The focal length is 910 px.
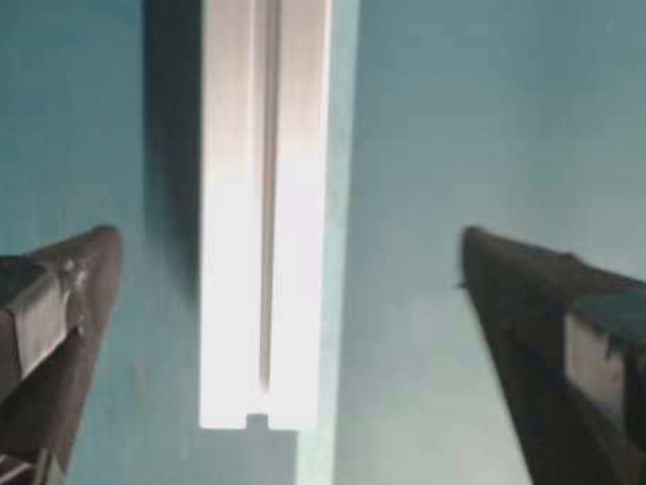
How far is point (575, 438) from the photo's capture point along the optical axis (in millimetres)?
127

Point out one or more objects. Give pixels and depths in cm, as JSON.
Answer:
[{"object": "rail", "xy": [267, 149], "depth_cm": 21.1}]

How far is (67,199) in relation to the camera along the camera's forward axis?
265 millimetres

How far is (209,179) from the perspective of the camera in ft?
0.69

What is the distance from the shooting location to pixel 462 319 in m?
0.28

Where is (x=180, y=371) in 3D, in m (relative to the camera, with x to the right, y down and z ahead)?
(-0.044, 0.040, 0.282)

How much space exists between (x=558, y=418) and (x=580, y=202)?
14.9 cm

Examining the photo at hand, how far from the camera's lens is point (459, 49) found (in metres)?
0.25

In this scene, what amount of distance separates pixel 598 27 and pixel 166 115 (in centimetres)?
12.5

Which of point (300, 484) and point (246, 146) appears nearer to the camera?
point (246, 146)

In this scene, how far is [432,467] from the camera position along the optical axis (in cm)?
29.2

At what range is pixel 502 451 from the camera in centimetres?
29.1

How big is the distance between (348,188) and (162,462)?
10.6 centimetres

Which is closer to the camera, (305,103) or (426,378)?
(305,103)

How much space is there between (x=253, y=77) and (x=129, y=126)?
0.219 feet

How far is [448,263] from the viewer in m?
0.27

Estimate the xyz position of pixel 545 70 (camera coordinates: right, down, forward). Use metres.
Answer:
(0.063, -0.049, 0.257)
